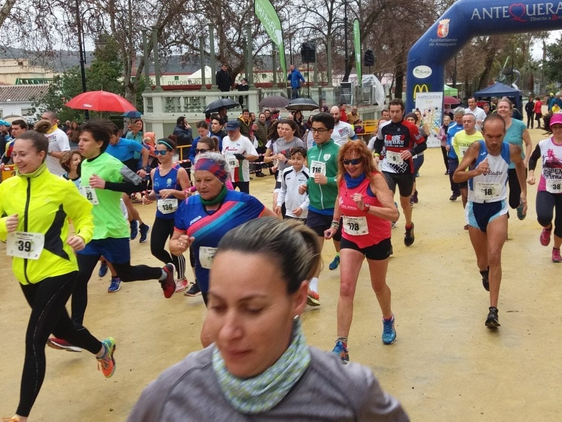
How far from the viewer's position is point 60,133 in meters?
10.1

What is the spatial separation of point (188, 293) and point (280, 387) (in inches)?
247

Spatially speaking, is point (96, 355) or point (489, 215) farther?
point (489, 215)

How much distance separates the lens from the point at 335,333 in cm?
609

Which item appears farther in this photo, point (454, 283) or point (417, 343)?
point (454, 283)

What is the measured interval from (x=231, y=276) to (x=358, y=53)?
27759 millimetres

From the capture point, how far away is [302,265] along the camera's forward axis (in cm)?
163

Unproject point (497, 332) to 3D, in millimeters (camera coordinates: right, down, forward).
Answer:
(1822, 1021, 5920)

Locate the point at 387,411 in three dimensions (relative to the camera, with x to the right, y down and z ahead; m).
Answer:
(0.24, 0.46, 1.62)

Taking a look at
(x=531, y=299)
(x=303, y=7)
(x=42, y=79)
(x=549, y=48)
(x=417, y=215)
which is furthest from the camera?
(x=42, y=79)

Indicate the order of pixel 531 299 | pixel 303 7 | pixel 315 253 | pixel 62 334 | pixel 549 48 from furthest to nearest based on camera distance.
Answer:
pixel 549 48 → pixel 303 7 → pixel 531 299 → pixel 62 334 → pixel 315 253

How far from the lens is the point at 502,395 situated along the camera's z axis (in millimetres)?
4704

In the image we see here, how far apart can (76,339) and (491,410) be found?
2734 mm

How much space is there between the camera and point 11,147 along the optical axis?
4703 mm

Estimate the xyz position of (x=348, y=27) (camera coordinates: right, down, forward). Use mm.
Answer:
(3526, -9584, 36724)

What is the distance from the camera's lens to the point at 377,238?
5300mm

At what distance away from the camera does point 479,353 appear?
5492 millimetres

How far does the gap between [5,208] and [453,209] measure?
885 centimetres

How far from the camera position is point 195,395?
152 cm

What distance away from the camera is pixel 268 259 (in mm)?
1544

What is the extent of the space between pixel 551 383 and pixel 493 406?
584mm

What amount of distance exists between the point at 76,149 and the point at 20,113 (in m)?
70.1
